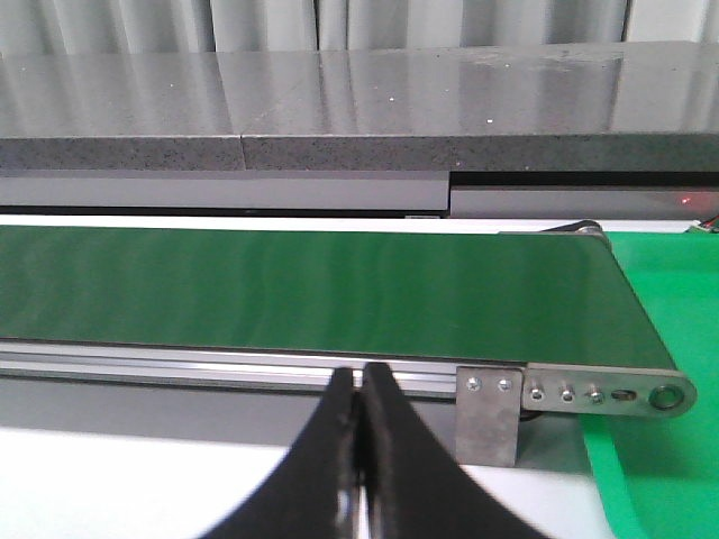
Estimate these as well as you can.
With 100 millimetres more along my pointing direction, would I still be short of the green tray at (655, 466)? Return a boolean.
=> True
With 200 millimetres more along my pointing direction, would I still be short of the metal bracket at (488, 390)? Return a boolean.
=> False
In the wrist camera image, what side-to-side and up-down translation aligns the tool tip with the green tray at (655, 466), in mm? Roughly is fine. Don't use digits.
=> Right one hundred sixty-two millimetres; down one hundred forty-seven millimetres.
